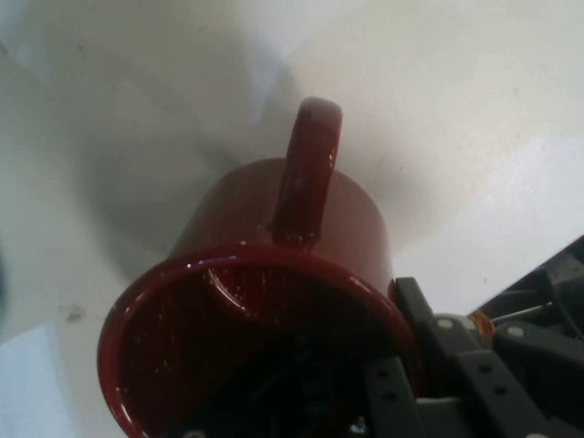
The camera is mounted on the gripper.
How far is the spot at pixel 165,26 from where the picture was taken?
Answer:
Its depth is about 22.7 cm.
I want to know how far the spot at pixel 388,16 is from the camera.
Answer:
Somewhere near 22.4 cm.
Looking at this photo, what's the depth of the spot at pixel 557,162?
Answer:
I'd say 24.0 cm.
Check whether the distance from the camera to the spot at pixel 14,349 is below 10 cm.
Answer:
no
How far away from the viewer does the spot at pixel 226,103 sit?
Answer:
It's about 23.6 cm away.
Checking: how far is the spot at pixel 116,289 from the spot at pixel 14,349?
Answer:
Around 6.3 cm.
